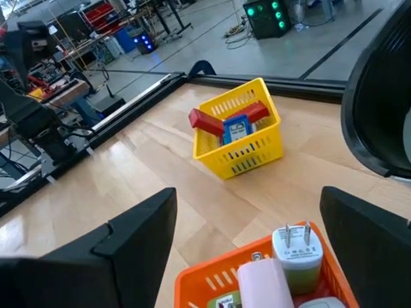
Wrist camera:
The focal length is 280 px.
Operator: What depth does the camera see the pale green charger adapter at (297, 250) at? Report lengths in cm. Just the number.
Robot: 17.2
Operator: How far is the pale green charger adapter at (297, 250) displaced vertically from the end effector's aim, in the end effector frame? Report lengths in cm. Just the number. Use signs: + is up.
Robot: -6.2
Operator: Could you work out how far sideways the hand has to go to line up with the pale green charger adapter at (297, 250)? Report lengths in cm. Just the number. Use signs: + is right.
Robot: +3.4
